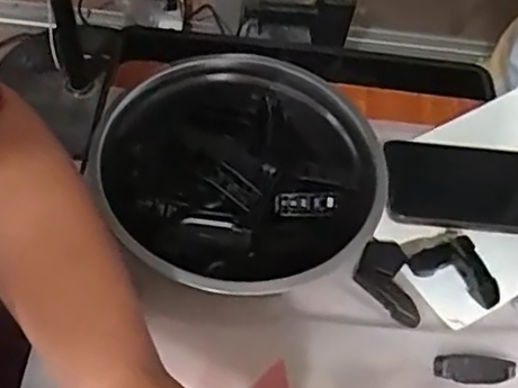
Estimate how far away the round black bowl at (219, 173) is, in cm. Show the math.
Endpoints: (85, 173), (387, 173)
Real size ~ 22.5 cm
Size in the image = 387 - 85 = 302 px
Focal length ~ 650 px
Depth = focal length * real size / size in the image = 650 * 22.5 / 302 = 48.4 cm
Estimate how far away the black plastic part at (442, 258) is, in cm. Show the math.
Endpoints: (408, 258), (499, 301)
Real size ~ 7.4 cm
Size in the image = sqrt((499 - 408)**2 + (301 - 258)**2) = 101 px
Depth = focal length * real size / size in the image = 650 * 7.4 / 101 = 47.6 cm
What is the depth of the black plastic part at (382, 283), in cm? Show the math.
Endpoints: (358, 262), (420, 321)
Real size ~ 6.2 cm
Size in the image = sqrt((420 - 358)**2 + (321 - 262)**2) = 86 px
Depth = focal length * real size / size in the image = 650 * 6.2 / 86 = 46.9 cm
